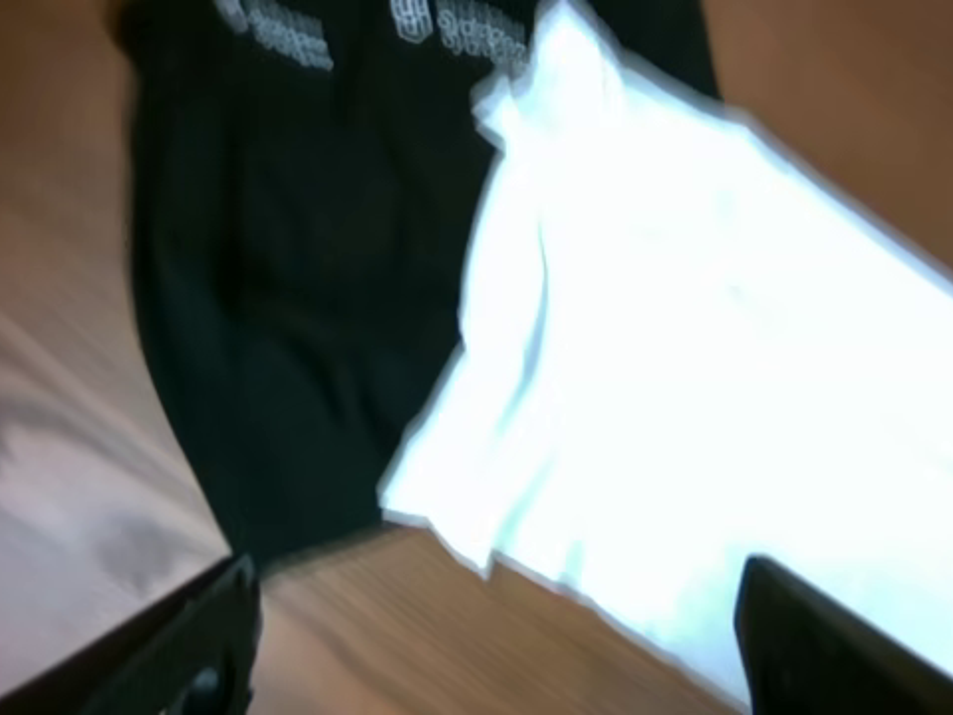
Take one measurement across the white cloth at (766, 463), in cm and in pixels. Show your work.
Real size ≈ 29.6 cm
Edge pixels: (644, 640), (911, 255)
Size in pixels = √((911 - 644)² + (640 - 255)²) = 469 px
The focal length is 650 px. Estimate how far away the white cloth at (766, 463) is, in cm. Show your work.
Distance = focal length · real size / size in pixels = 650 · 29.6 / 469 = 41.0 cm
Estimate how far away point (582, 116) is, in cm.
39.8
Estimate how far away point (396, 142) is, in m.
0.401
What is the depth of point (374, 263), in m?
0.395
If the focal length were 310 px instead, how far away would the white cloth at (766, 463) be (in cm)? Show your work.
Distance = focal length · real size / size in pixels = 310 · 29.6 / 469 = 19.6 cm
